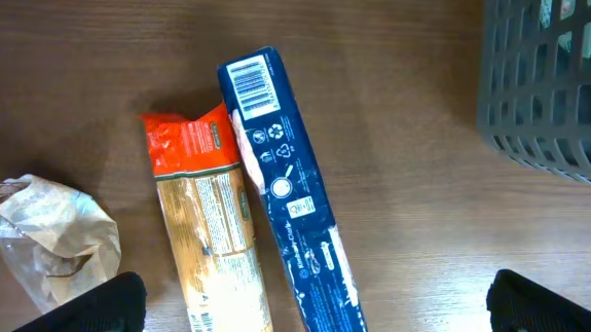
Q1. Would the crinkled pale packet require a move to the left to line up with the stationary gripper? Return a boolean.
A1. false

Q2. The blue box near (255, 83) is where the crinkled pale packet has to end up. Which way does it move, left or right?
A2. right

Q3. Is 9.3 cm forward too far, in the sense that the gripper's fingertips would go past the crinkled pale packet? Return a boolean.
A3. false

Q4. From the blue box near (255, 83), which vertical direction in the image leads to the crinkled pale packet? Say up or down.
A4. down

